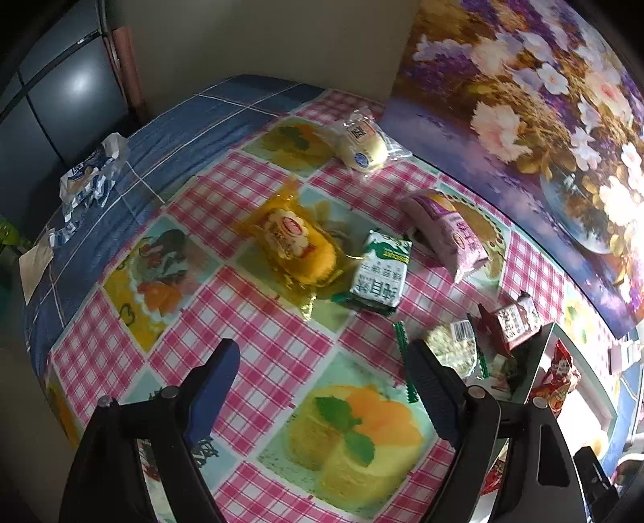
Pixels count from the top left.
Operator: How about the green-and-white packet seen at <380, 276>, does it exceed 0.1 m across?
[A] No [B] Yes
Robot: A
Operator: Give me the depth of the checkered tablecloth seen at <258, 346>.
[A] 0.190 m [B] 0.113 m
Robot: A
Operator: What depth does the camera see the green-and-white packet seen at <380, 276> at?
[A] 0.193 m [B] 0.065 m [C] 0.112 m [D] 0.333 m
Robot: A
